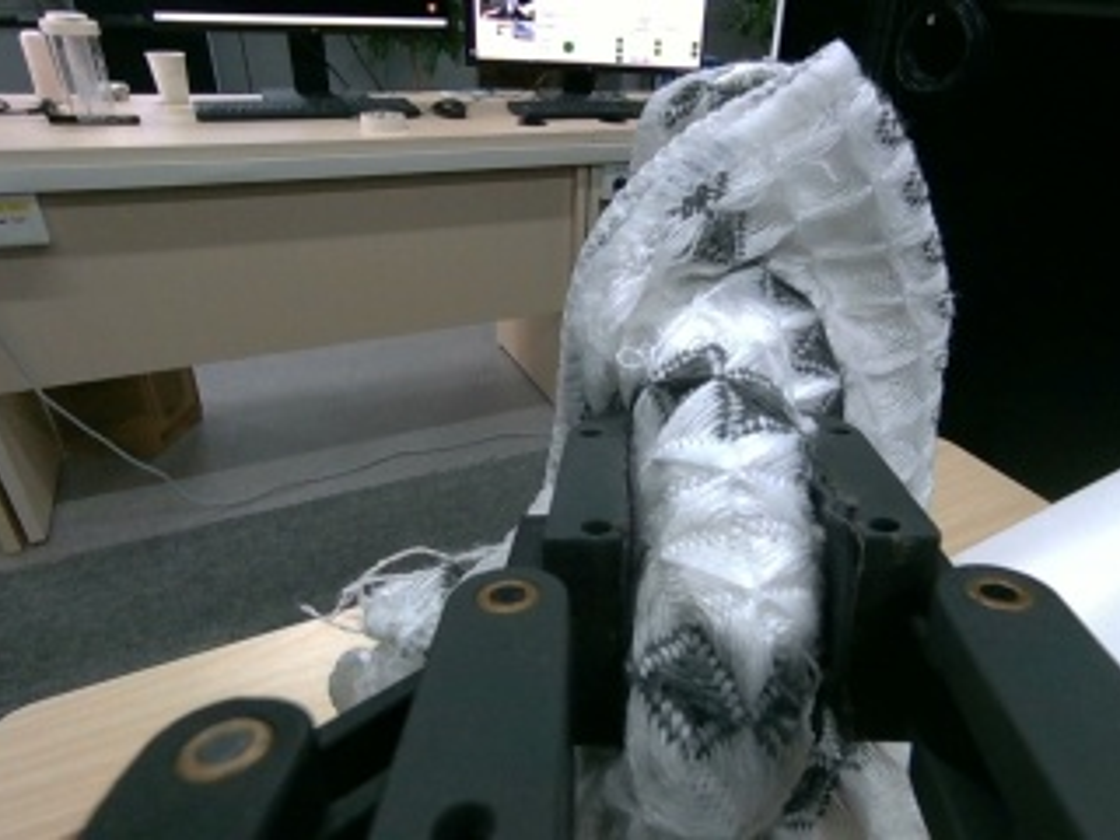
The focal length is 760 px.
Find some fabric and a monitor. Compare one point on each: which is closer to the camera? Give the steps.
Fabric: pixel (757, 309), depth ~ 11.3 cm
Monitor: pixel (575, 36), depth ~ 183.6 cm
Compare the depths: 11.3 < 183.6
Closer: fabric
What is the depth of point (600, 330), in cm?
11.5
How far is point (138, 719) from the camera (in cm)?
44.8
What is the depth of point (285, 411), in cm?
197.6
